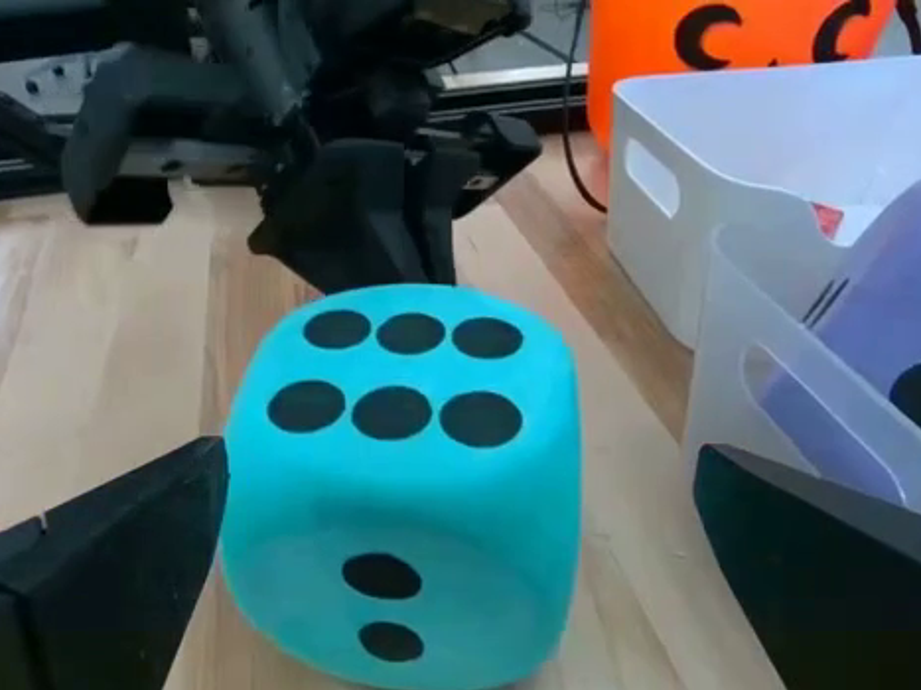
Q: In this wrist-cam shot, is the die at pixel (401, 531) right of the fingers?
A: no
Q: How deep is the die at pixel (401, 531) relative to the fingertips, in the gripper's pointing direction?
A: 0.4 inches
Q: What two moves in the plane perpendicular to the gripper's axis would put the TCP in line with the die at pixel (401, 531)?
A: 0.4 inches left, then 0.8 inches down
